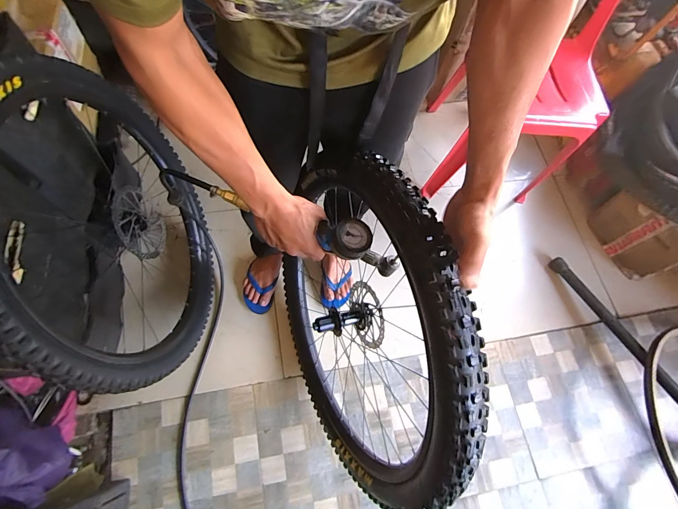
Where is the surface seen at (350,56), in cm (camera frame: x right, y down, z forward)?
(1.3, -26.8, 46.4)

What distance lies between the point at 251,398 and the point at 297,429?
0.162 metres

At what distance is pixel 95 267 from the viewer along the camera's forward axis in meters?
0.930

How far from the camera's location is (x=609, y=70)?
1.274m

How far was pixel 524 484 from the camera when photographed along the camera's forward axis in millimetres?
1034

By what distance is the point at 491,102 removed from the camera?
1.295ft

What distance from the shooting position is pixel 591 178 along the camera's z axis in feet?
4.613

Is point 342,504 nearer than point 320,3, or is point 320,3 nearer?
point 320,3

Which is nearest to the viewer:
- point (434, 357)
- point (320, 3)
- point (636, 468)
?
point (320, 3)

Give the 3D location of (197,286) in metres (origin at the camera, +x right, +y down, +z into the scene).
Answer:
(-0.437, 0.098, 1.036)

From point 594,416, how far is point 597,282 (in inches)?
18.60

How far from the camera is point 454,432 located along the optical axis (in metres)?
0.456

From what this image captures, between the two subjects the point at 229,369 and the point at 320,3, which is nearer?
the point at 320,3

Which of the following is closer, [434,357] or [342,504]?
[434,357]

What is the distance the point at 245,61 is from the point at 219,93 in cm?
12.1

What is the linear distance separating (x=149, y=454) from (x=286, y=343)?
0.471 m

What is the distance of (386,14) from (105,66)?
129.1 centimetres

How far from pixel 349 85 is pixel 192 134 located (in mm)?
248

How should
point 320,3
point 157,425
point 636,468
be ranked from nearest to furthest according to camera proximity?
point 320,3 < point 157,425 < point 636,468

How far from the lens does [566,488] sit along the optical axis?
1.041 m

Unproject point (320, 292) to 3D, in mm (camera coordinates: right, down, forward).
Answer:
(-67, 126, 1154)

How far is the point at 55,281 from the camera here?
0.754m

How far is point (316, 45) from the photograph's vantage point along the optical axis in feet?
1.428
